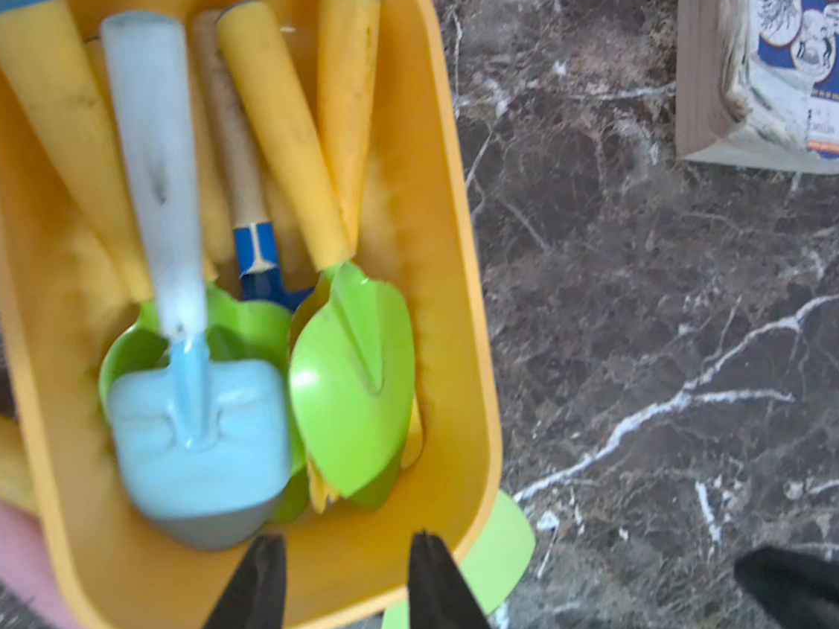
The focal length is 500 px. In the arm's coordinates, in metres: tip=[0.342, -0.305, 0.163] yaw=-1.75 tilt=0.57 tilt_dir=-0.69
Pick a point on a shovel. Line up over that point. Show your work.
Shovel: pixel (196, 414)
Where the gripper would land: (265, 419)
Offset right in the image: about -0.026 m
Offset up in the image: about 0.003 m
Image right, in the arm's axes = (cos(yaw), sin(yaw)) = (cos(-1.75), sin(-1.75)) = (-0.178, -0.984)
Image up, in the arm's axes = (-sin(yaw), cos(yaw)) = (0.984, -0.178)
Move = offset right * image right + offset up * image up = -0.026 * (-0.178, -0.984) + 0.003 * (0.984, -0.178) = (0.008, 0.025) m
Target = tip + move = (0.342, -0.305) + (0.008, 0.025) = (0.350, -0.280) m
Distance to move = sqrt(0.008^2 + 0.025^2) = 0.026 m
Lined up before moving (within 0.02 m)? 0.026 >= 0.02, so no
